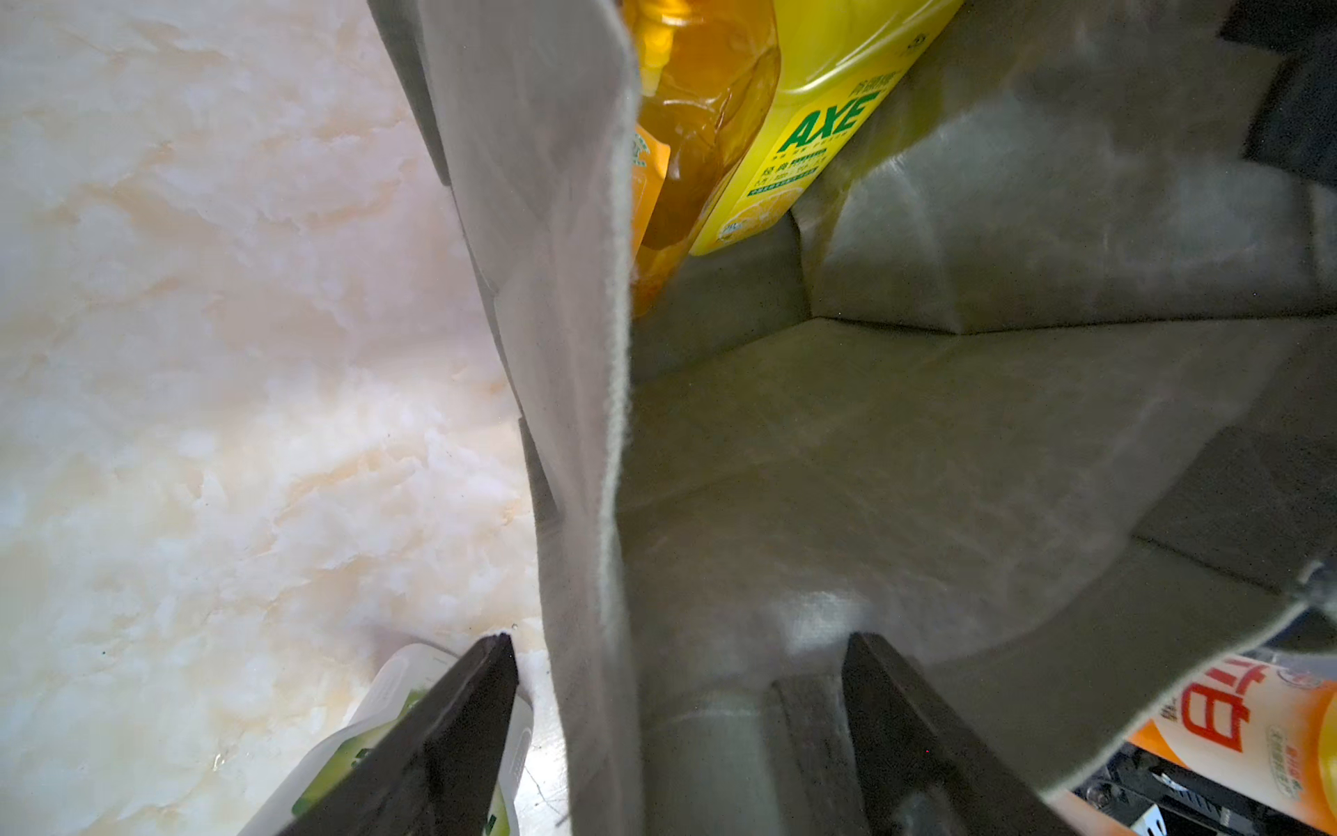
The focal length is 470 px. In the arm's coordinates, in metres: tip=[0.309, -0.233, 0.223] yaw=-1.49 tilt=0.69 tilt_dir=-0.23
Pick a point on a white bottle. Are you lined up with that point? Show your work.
White bottle: pixel (406, 677)
Where the gripper would land, going straight down: (592, 549)
Offset right in the picture ≈ -0.096 m
Offset up in the picture ≈ -0.054 m
Picture right, in the arm's axes = (cos(yaw), sin(yaw)) = (cos(-1.49), sin(-1.49)) = (0.081, -0.997)
Picture up, in the arm's axes = (-sin(yaw), cos(yaw)) = (0.997, 0.081)
Move = offset right * picture right + offset up * picture up = -0.096 * (0.081, -0.997) + (-0.054) * (0.997, 0.081) = (-0.062, 0.091) m
Goal = tip + move = (0.309, -0.233) + (-0.062, 0.091) = (0.247, -0.142) m
Distance to move = sqrt((-0.062)^2 + 0.091^2) = 0.110 m
Lined up (within 0.02 m)? 0.110 >= 0.02, so no
